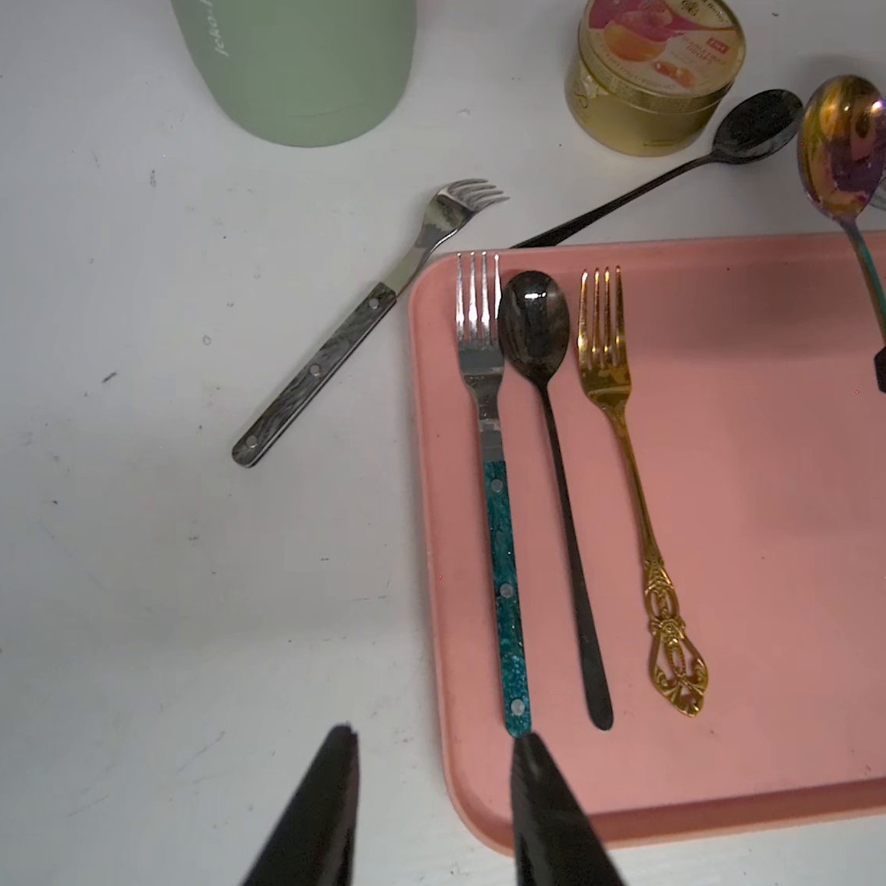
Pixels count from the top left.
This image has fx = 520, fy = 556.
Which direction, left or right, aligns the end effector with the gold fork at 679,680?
right
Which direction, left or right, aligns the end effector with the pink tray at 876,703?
right
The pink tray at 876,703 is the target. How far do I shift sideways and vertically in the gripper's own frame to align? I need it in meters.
right 0.200 meters; down 0.116 meters
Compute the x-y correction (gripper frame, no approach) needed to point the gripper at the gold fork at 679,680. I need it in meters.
right 0.108 meters; down 0.103 meters
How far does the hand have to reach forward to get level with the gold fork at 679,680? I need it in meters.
0.105 meters
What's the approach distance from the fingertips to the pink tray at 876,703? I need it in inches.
4.1 inches
